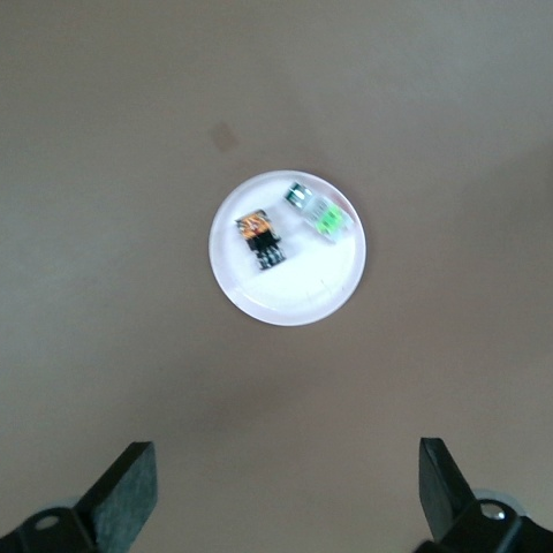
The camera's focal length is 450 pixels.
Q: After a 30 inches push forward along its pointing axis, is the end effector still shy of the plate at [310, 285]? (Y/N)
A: N
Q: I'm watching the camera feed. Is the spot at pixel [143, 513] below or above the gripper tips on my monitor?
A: below
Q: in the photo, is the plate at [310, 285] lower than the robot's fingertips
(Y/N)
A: N
